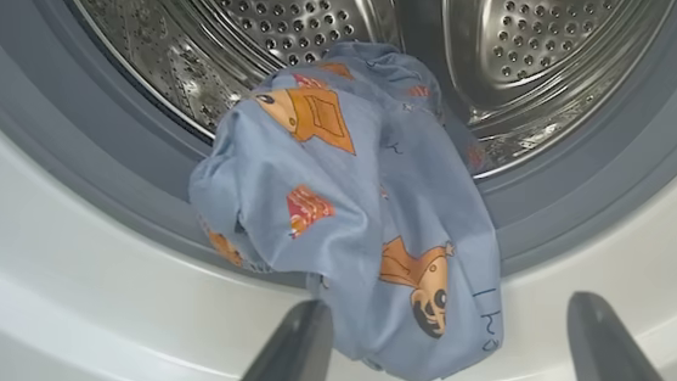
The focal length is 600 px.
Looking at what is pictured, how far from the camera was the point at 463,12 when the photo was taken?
0.503m

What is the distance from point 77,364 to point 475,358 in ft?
0.616

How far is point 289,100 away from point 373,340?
0.312 ft

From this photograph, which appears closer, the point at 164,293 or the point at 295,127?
the point at 295,127

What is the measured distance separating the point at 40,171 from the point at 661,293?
27.1cm

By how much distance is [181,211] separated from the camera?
0.278 m

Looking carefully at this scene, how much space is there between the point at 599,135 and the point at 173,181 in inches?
7.48

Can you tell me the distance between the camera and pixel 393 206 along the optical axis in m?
0.250

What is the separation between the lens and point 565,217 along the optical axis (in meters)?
0.238

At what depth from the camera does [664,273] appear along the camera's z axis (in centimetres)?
24.3

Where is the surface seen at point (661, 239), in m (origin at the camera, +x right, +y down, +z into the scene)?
(0.140, 0.022, 0.235)

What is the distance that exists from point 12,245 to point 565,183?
0.242 meters

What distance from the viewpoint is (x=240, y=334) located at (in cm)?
30.3

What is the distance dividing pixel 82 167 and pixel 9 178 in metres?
0.030

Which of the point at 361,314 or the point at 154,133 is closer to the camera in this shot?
the point at 361,314

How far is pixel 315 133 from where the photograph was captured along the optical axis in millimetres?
229

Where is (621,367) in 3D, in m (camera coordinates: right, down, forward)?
(0.039, 0.025, 0.076)

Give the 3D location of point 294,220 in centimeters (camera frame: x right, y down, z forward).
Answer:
(-1.4, 1.1, 20.4)

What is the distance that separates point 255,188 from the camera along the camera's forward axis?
0.674 ft

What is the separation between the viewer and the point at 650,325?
0.256 metres

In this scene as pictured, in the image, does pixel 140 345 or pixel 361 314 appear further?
pixel 140 345
